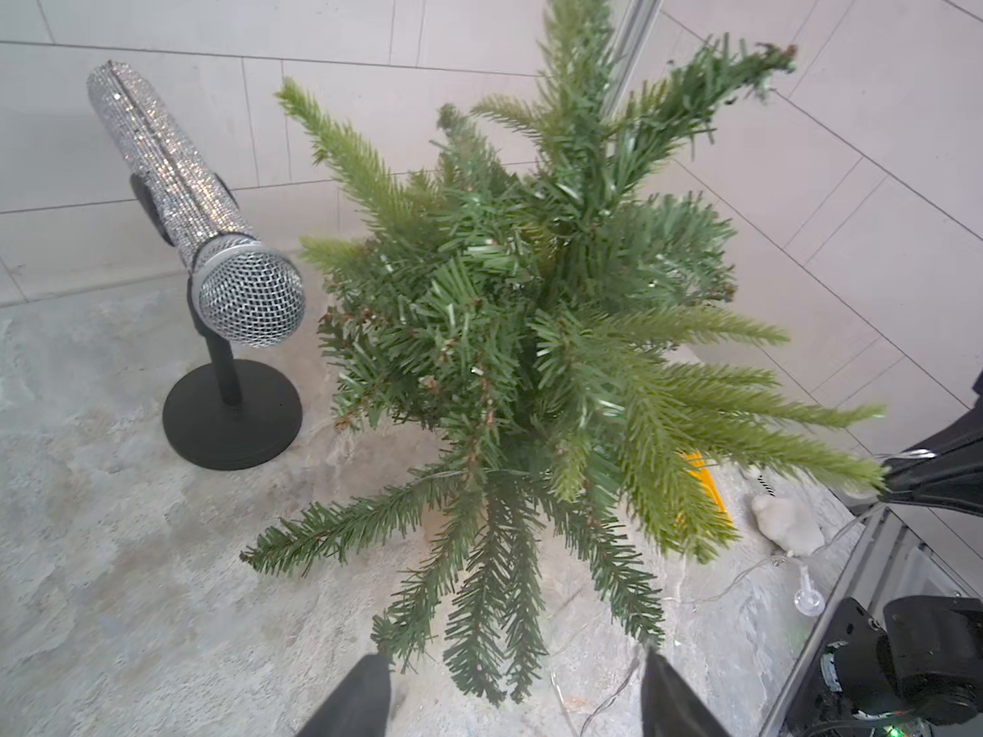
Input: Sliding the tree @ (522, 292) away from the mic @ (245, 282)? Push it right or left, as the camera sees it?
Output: right
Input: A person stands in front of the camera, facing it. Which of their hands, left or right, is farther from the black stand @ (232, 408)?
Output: left
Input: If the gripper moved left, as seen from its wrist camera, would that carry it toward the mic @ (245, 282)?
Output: yes
